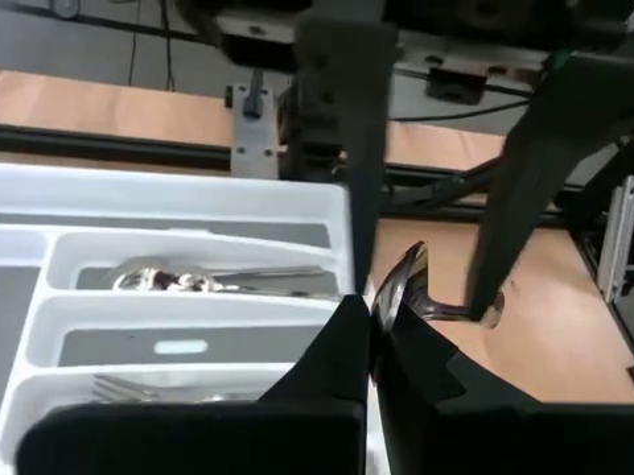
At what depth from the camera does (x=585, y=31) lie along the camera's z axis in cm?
11.5

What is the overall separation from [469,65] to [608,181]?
1.529ft

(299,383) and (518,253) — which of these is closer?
(299,383)

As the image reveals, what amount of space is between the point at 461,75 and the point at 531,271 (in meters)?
0.43

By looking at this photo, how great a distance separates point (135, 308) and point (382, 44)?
0.30 metres

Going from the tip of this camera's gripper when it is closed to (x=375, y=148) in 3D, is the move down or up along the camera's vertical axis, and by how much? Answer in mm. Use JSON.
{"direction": "up", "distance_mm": 46}

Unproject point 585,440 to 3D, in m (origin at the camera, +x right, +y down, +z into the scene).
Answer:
(0.022, 0.017, 0.034)

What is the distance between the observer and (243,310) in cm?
37.0

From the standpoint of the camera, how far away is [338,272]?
1.381 ft

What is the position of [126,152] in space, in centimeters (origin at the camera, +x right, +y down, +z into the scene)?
(-20.0, -8.9, 45.8)

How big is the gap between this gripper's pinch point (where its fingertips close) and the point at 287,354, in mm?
279

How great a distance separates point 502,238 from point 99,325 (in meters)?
0.33

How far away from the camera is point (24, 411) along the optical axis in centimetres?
28.1

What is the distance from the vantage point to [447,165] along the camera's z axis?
0.58 meters

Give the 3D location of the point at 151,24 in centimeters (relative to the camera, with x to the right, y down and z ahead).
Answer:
(-76.6, -98.8, 201.3)

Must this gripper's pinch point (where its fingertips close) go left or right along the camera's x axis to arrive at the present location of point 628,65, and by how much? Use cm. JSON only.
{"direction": "right", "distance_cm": 6.1}

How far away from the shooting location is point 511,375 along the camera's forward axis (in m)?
0.41

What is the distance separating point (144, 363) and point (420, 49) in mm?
314

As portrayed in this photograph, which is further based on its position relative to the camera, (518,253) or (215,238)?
(215,238)

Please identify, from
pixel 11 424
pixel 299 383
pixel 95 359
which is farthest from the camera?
pixel 95 359

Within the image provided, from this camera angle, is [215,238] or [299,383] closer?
[299,383]

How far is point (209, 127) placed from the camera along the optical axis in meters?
0.52

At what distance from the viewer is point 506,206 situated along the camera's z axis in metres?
0.12

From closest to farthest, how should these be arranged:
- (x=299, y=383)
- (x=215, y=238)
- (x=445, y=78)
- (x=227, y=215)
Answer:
(x=299, y=383) < (x=445, y=78) < (x=215, y=238) < (x=227, y=215)

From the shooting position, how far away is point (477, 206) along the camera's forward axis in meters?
0.52

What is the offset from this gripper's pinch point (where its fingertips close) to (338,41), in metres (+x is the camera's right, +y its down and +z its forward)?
(-0.009, -0.073, 0.006)
